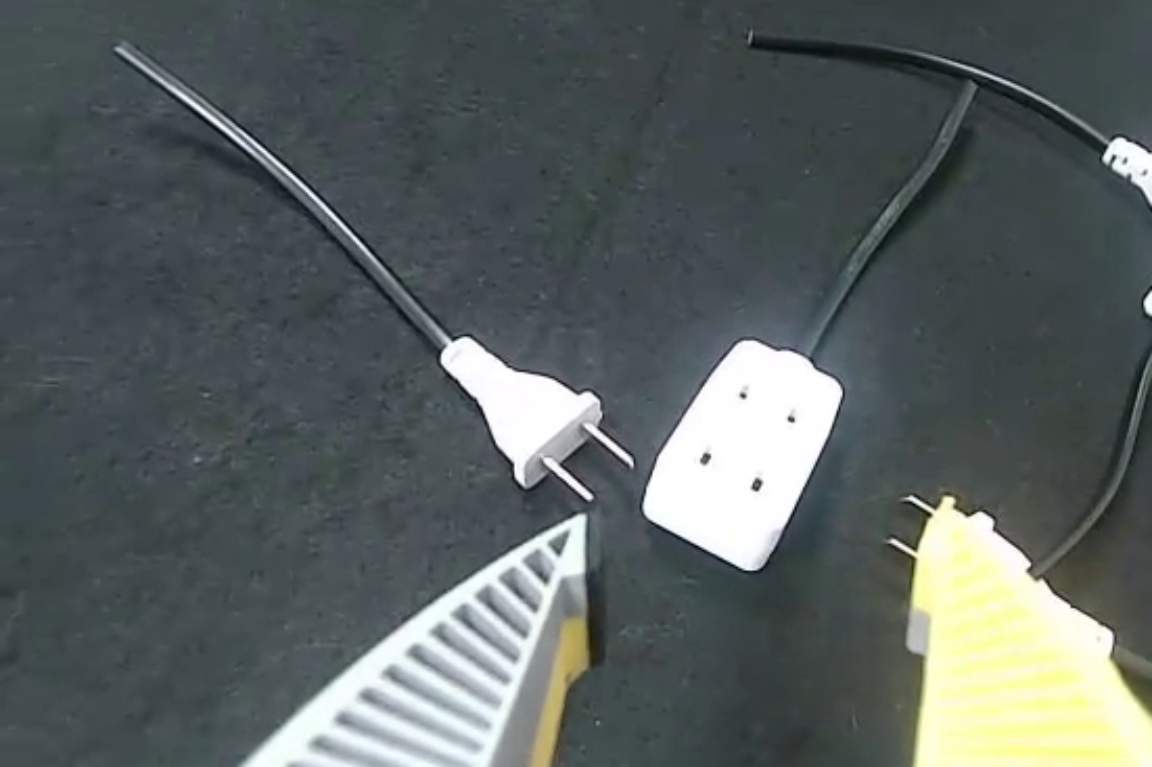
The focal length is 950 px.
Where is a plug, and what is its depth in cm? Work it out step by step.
Pixel: (536, 416)
Edges: (493, 438), (569, 389)
Size in pixels = sqrt((569 - 493)^2 + (438 - 389)^2) = 90 px
Actual size: about 2.0 cm
Depth = focal length * actual size / size in pixels = 950 * 2.0 / 90 = 21.1 cm
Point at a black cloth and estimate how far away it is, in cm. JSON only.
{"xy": [509, 74], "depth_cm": 28.9}
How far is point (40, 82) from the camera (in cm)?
26.1
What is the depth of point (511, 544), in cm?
20.4
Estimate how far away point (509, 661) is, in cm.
9.8
